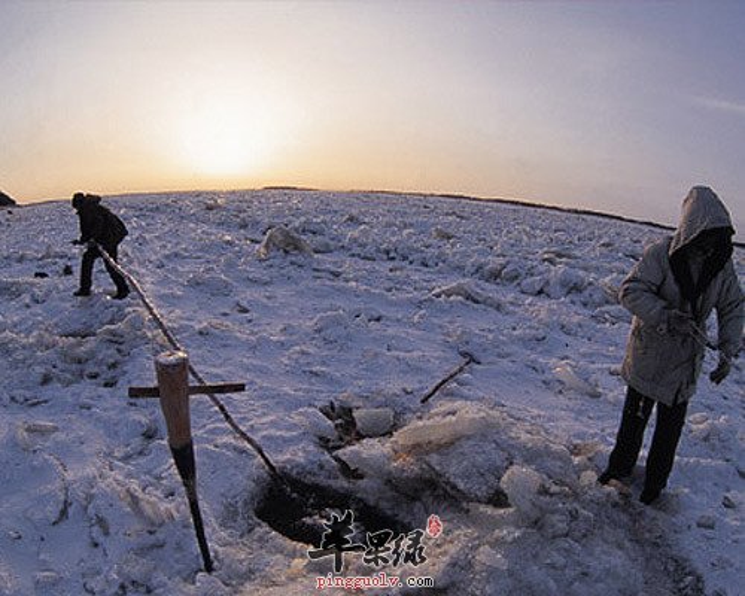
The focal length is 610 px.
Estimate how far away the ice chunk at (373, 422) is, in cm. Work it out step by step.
Edges: (353, 421), (394, 421)
Real size ≈ 38.7 cm
Apparent size = 394 - 353 = 41 px
Distance = focal length × real size / apparent size = 610 × 38.7 / 41 = 575.8 cm
